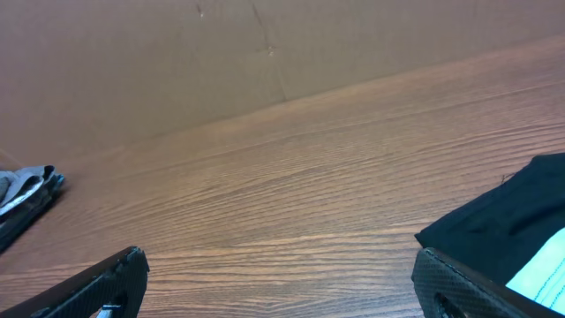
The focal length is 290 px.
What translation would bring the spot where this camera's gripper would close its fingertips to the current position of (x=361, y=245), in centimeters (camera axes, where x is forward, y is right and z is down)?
(19.1, 8.2, 5.3)

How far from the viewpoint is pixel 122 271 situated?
0.081 meters

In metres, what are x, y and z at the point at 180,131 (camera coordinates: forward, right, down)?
(0.699, -0.243, -0.065)

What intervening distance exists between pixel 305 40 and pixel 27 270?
23.57 inches

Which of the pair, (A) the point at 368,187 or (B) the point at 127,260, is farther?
(A) the point at 368,187

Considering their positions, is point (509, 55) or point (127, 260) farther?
point (509, 55)

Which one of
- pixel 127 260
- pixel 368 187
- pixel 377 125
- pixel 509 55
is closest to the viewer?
pixel 127 260

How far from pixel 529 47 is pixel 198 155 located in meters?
0.627

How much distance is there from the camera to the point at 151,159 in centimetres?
61.6

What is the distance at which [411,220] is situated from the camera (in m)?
0.291

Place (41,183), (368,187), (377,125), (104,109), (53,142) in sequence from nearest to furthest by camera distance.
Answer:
(368,187) < (377,125) < (41,183) < (104,109) < (53,142)

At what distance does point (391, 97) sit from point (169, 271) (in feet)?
1.445

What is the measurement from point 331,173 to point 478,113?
0.223 meters

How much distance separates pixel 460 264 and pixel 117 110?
2.490 feet

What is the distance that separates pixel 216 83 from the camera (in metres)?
0.620

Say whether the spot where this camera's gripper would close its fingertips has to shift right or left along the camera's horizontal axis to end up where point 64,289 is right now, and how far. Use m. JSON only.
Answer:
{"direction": "left", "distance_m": 0.048}

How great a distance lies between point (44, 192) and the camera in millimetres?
569

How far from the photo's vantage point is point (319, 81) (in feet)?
1.965

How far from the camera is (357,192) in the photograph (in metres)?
0.347

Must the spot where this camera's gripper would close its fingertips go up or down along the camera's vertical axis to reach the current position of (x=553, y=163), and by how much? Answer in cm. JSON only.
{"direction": "up", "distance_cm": 2.9}

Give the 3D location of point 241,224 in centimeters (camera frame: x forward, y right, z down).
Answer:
(36.4, -4.9, 8.5)

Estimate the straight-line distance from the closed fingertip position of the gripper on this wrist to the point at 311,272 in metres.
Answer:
0.202

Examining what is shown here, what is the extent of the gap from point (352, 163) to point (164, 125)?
1.619ft

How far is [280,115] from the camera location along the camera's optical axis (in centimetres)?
59.0

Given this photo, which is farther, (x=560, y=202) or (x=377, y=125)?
(x=377, y=125)

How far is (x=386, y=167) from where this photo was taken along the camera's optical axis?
0.366 m

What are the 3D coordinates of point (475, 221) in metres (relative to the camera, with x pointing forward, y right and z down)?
(0.254, 0.175, 0.057)
